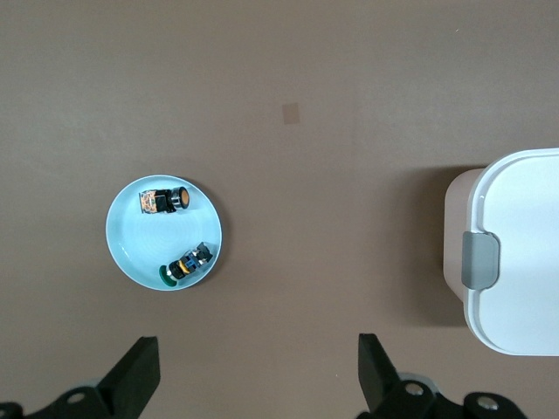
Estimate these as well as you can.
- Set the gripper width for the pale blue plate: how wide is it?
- Approx. 184 mm.
